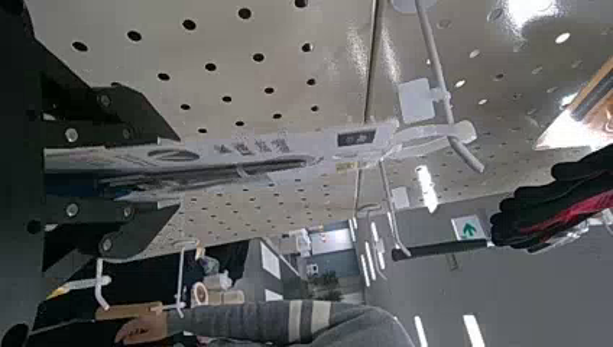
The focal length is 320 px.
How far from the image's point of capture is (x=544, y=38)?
203 mm

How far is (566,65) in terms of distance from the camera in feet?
0.76

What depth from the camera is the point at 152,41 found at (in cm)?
16.4

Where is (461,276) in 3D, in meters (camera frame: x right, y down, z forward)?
(1.379, 0.899, 2.808)

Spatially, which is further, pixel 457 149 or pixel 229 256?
pixel 229 256

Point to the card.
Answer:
(246,151)

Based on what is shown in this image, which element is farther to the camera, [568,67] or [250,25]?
[568,67]

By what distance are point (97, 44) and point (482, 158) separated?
1.223ft

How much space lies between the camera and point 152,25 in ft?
0.51

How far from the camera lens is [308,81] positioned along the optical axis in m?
0.21

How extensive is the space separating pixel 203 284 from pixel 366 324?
94.9 cm

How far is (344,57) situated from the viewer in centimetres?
19.4

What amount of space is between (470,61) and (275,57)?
13.4 centimetres

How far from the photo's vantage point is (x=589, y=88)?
11.8 cm

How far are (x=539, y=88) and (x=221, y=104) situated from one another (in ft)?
0.83

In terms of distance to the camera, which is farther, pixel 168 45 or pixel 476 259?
pixel 476 259

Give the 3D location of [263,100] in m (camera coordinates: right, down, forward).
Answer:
(-0.031, -0.053, 0.218)

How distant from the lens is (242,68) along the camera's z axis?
190mm
